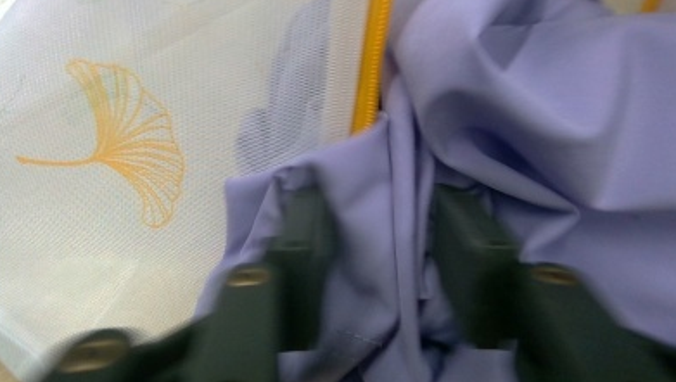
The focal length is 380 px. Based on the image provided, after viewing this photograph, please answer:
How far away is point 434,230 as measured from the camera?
0.092 m

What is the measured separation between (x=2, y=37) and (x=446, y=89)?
324 mm

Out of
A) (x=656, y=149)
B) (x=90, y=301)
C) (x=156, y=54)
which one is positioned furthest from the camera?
(x=156, y=54)

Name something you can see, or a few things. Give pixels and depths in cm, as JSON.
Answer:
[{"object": "purple cloth", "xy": [564, 140], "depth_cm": 8.3}]

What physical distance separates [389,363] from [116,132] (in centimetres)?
19.6

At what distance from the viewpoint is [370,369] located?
95 millimetres

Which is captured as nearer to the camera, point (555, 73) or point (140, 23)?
point (555, 73)

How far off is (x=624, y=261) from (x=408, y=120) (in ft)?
0.226

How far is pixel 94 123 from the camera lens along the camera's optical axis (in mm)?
216

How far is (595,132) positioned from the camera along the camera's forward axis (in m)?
0.082

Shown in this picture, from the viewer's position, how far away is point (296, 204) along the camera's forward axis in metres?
0.091

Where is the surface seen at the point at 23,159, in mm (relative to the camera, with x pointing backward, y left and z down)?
(-202, 168, -17)

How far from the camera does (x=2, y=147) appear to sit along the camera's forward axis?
20.7 centimetres

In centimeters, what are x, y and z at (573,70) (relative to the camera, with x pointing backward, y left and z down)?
(-8.8, -5.6, -2.9)

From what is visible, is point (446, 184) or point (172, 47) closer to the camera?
point (446, 184)

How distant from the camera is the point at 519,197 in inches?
3.68

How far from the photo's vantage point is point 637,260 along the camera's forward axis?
0.097m

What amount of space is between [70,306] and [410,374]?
147mm
